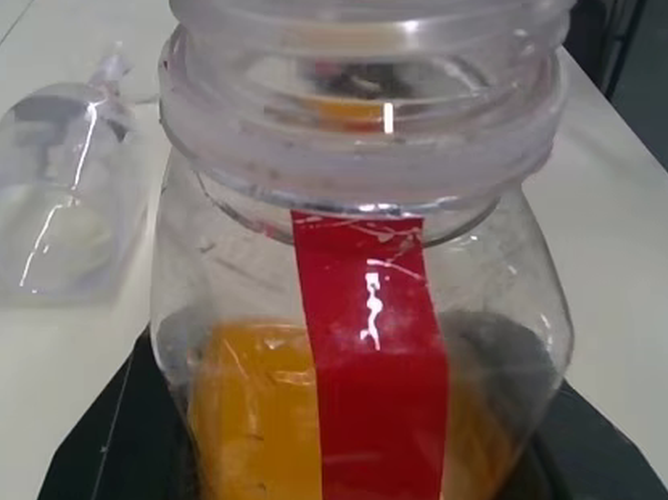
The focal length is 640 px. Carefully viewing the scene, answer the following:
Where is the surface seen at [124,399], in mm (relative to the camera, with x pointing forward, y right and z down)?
(67, -23, 16)

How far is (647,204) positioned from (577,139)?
0.058 metres

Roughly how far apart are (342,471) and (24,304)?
0.789ft

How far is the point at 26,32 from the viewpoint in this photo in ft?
1.561

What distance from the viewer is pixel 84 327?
9.96 inches

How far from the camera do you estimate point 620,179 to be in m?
0.331

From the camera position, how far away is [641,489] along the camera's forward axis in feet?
0.214

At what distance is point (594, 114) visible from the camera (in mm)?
372

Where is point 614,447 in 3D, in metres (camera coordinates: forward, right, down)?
(0.068, 0.029, 0.020)

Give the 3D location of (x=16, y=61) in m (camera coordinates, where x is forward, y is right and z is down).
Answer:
(0.436, -0.226, -0.136)

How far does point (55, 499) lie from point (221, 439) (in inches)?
0.66

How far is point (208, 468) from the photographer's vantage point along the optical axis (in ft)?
0.214

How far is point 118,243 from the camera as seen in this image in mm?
284

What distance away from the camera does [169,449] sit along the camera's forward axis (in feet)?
0.203

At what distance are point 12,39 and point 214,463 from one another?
1.638 ft

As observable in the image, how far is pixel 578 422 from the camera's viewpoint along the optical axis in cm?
6.9
